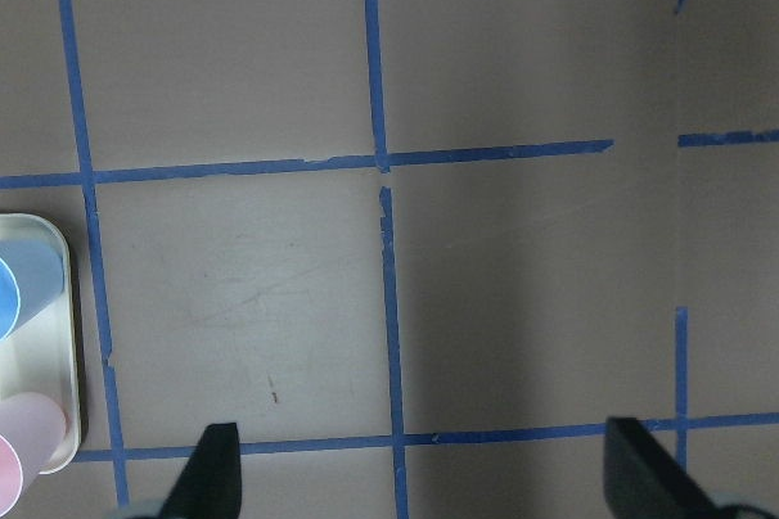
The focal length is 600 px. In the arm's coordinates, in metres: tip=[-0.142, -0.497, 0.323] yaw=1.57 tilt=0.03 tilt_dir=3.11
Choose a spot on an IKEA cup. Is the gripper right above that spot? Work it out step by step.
IKEA cup: pixel (16, 280)
Going straight down, the gripper lands at: (390, 257)
Offset right in the picture ~ -0.258 m
Offset up in the picture ~ 0.001 m
Picture right, in the arm's axes = (cos(yaw), sin(yaw)) = (cos(1.57), sin(1.57)) = (0.001, 1.000)
Picture up, in the arm's axes = (-sin(yaw), cos(yaw)) = (-1.000, 0.001)
Move = offset right * picture right + offset up * picture up = -0.258 * (0.001, 1.000) + 0.001 * (-1.000, 0.001) = (-0.001, -0.258) m
New position = tip + move = (-0.142, -0.497) + (-0.001, -0.258) = (-0.143, -0.755) m
Length of the move = sqrt((-0.001)**2 + (-0.258)**2) = 0.258 m
Lined up (within 0.02 m)? 0.258 >= 0.02, so no
